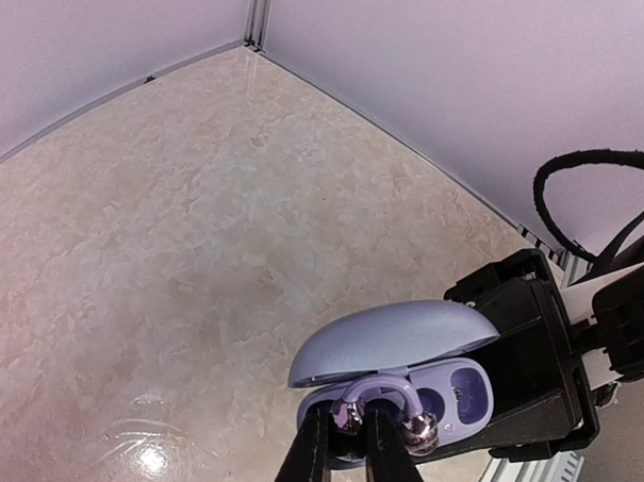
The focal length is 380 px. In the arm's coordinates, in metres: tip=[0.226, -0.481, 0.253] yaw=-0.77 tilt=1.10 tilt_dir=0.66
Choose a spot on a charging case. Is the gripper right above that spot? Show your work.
Charging case: at (415, 341)
Spot straight below the gripper: (346, 429)
Offset right in the image: about 0.015 m
Offset up in the image: about 0.020 m
Image right, in the arm's axes = (cos(yaw), sin(yaw)) = (cos(-0.77), sin(-0.77)) = (0.718, -0.696)
Image up, in the arm's axes = (-sin(yaw), cos(yaw)) = (0.696, 0.718)
Move = offset right * image right + offset up * image up = 0.015 * (0.718, -0.696) + 0.020 * (0.696, 0.718) = (0.025, 0.004) m
Goal = tip + move = (0.226, -0.481) + (0.025, 0.004) = (0.251, -0.477) m
Distance to move = sqrt(0.025^2 + 0.004^2) = 0.025 m
Lined up (within 0.02 m)? 0.025 >= 0.02, so no
